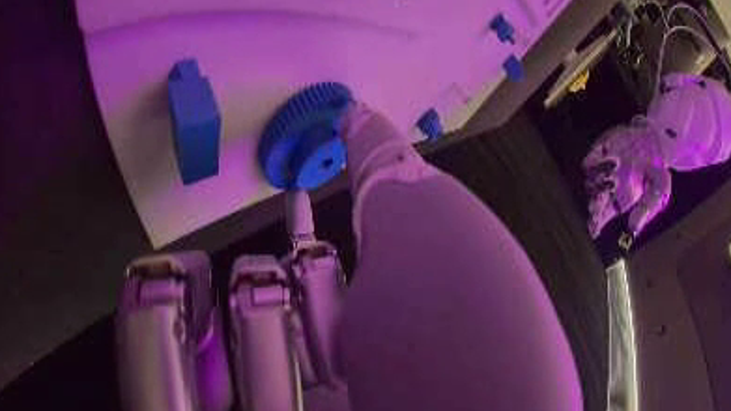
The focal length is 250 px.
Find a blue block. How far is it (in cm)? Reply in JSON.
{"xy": [191, 120], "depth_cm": 5.5}
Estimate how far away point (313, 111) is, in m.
0.111
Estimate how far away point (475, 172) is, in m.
1.104
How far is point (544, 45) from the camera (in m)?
0.291
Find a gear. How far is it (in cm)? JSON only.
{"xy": [309, 141], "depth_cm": 11.9}
